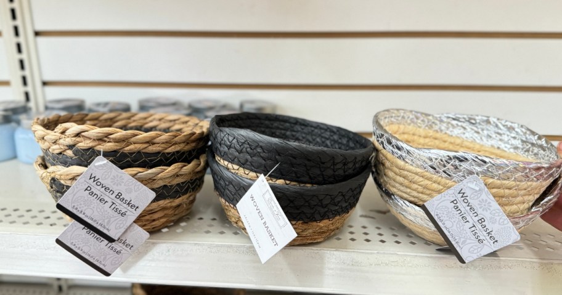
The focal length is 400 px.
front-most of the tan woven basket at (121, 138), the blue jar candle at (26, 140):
The tan woven basket
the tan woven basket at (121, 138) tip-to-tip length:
5.9 in
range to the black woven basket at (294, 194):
12.6 in
